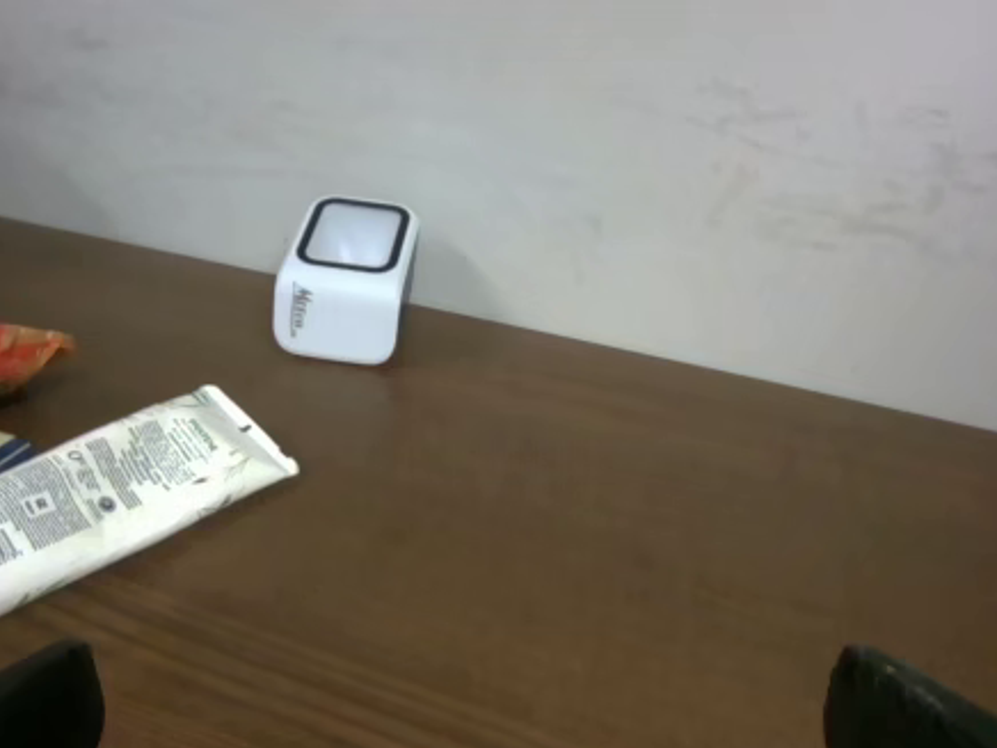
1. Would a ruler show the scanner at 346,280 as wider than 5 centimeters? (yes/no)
yes
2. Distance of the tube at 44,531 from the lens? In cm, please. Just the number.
30.8
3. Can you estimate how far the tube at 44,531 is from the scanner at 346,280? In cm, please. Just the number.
27.3
